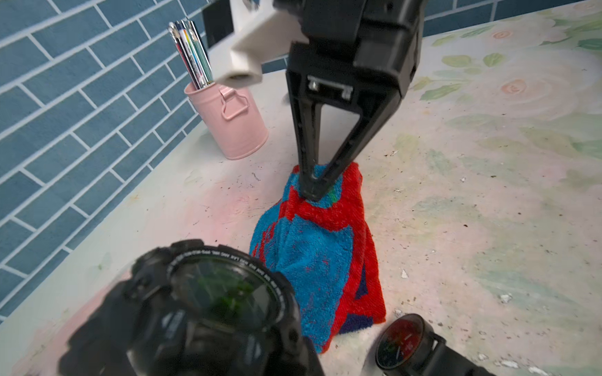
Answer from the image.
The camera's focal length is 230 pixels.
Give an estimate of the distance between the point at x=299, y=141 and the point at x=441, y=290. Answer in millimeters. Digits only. 146
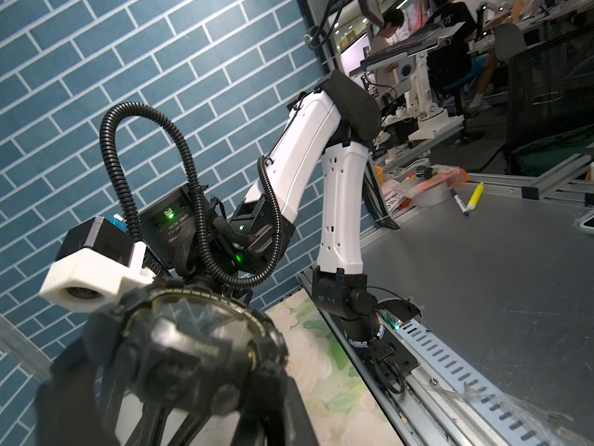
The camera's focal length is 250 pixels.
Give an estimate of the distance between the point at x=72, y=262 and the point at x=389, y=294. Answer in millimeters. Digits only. 519
